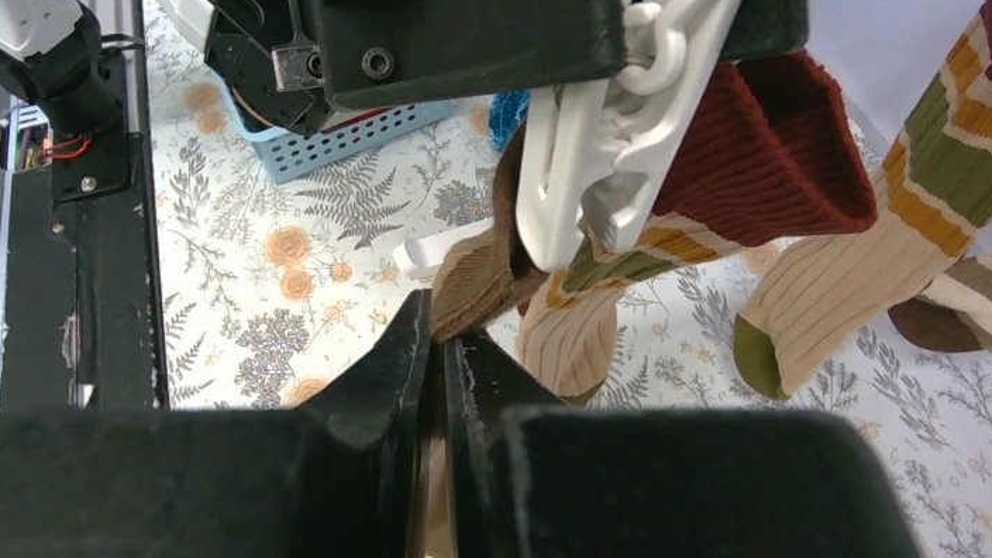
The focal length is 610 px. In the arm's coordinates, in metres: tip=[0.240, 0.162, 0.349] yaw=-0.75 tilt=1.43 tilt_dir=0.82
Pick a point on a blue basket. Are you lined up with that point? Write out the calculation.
Blue basket: at (293, 155)
Spot straight below the gripper: (443, 501)
Offset right in the image ≈ -0.136 m
Offset up in the image ≈ 0.289 m
Image right, in the arm's axes = (cos(yaw), sin(yaw)) = (cos(-0.75), sin(-0.75)) = (0.732, -0.682)
Image up, in the arm's axes = (-sin(yaw), cos(yaw)) = (0.682, 0.732)
Move = offset right × image right + offset up × image up = -0.136 × (0.732, -0.682) + 0.289 × (0.682, 0.732) = (0.098, 0.304) m
Target = tip + move = (0.240, 0.162) + (0.098, 0.304) = (0.338, 0.466) m
Length of the move = √(0.098² + 0.304²) = 0.319 m
Lined up (within 0.02 m)? 0.319 ≥ 0.02, so no
